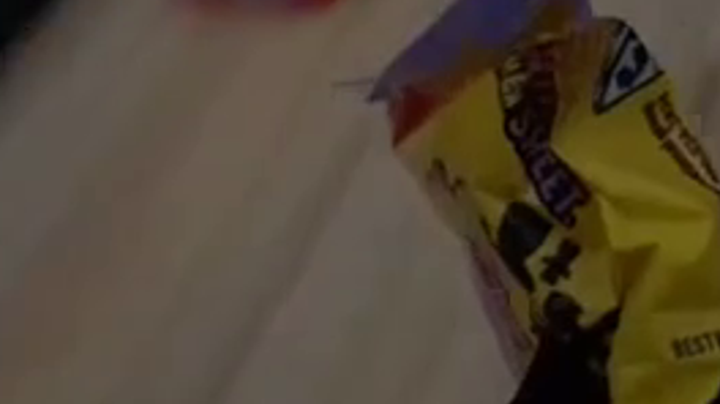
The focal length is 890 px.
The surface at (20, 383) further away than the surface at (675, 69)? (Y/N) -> N.
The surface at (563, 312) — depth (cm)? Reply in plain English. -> The depth of the surface at (563, 312) is 9.3 cm.
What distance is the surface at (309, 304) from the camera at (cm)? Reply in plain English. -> From the lens, the surface at (309, 304) is about 31.8 cm away.
